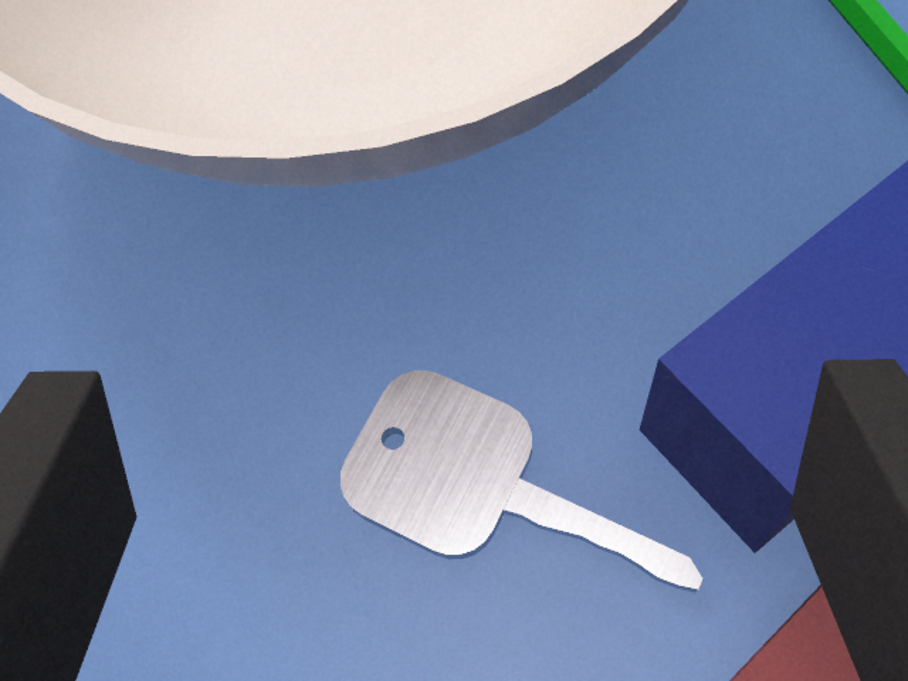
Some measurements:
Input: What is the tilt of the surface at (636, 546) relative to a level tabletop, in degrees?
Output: 0 deg.
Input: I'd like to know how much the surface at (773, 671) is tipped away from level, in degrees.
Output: 0 deg.
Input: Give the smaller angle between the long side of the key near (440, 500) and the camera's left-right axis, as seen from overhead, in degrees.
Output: 27 deg.
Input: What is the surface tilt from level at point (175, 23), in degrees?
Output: 6 deg.
